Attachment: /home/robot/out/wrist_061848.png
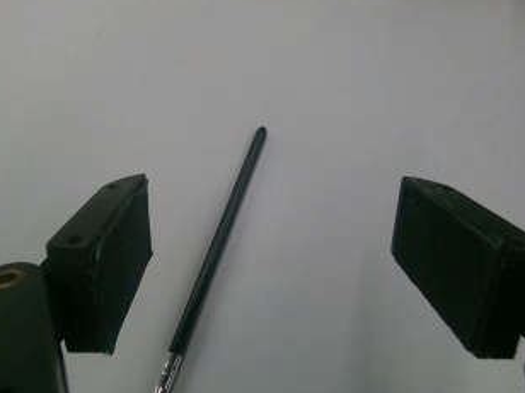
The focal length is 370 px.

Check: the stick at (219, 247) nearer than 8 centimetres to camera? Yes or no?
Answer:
no
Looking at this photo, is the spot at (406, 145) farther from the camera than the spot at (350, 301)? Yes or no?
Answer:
yes
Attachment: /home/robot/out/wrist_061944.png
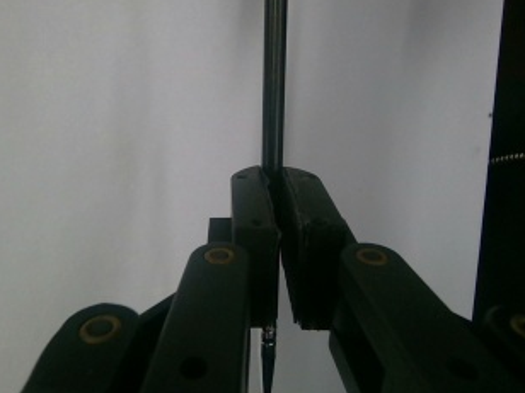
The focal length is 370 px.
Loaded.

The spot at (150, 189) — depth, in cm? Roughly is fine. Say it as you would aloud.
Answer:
seventeen centimetres
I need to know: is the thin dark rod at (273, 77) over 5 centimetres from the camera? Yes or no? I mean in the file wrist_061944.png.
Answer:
yes
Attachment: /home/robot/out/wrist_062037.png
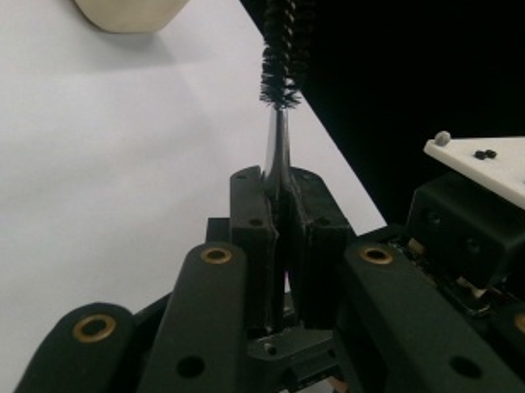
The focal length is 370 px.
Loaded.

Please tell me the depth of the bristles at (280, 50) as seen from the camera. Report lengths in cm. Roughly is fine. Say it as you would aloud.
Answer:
nine centimetres
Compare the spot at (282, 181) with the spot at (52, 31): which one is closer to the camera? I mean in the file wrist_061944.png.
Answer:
the spot at (282, 181)
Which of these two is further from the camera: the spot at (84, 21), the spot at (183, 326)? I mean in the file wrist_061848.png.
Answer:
the spot at (84, 21)
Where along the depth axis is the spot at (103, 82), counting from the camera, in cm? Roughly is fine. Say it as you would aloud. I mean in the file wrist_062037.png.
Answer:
twenty-four centimetres
